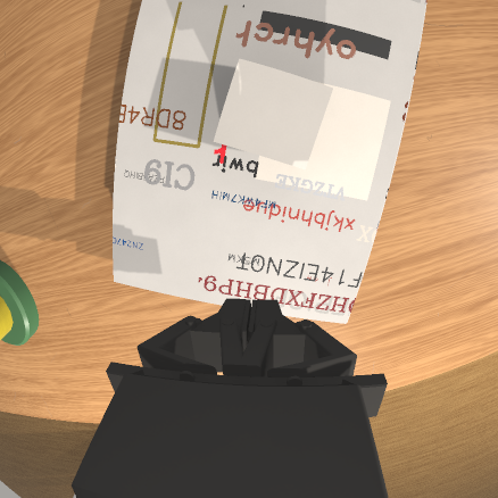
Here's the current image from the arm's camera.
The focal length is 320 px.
- in-plane offset from the gripper axis to the block: 0 inches to the right and 4 inches up
- sideways alignment to the surface at (35, 271): 8 inches to the left
- end effector approach offset of the surface at (450, 329): 3 inches
- vertical TCP jog to the surface at (450, 329) in wrist frame: 3 inches down
- the surface at (450, 329) left/right of gripper: right
- gripper advance to level with the book: 2 inches
